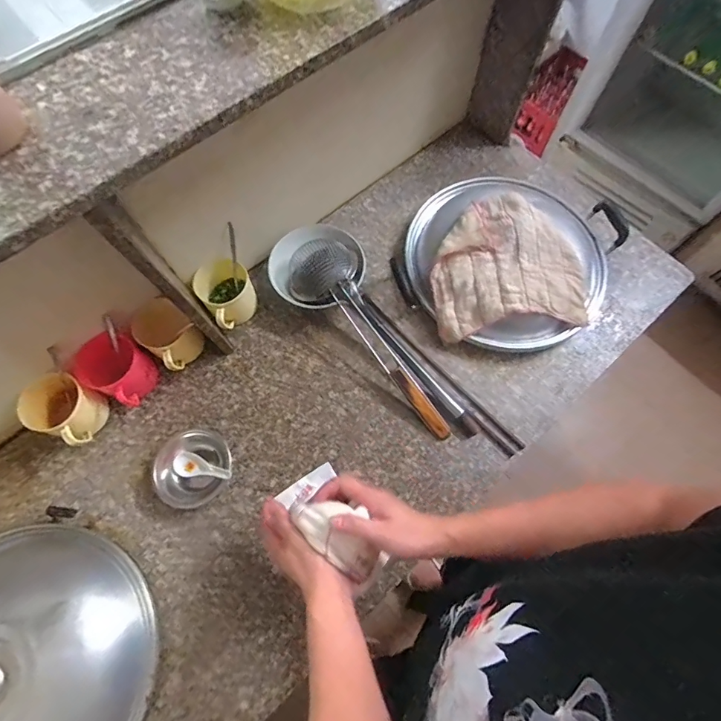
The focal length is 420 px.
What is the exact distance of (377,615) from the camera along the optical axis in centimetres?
65.5

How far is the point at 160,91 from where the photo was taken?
0.422m

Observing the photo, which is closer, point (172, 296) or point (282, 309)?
point (172, 296)

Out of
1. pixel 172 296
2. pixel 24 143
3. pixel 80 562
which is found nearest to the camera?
pixel 24 143

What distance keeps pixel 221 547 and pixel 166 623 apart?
5.09 inches

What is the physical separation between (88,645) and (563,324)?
0.895 metres

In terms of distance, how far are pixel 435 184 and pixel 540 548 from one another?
0.761 metres

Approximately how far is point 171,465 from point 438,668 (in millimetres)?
531

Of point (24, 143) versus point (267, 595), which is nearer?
point (24, 143)

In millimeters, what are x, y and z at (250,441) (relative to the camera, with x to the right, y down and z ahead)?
(-195, 145, 743)

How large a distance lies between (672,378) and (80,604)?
6.199 ft

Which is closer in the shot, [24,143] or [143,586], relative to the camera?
[24,143]

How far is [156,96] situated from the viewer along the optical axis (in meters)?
0.421

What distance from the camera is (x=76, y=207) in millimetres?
386

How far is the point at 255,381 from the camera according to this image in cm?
78.2

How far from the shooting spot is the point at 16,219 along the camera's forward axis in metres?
0.370

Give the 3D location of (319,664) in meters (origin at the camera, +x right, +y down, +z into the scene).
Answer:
(-0.040, 0.301, 0.412)

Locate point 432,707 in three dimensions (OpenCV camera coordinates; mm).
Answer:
(65, 310, 373)

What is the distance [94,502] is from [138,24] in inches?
27.14

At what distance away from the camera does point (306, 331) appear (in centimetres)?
81.7

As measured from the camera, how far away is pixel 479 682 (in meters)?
0.332

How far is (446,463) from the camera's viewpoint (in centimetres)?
73.3

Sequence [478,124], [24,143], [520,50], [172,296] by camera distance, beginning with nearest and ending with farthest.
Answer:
[24,143]
[172,296]
[520,50]
[478,124]
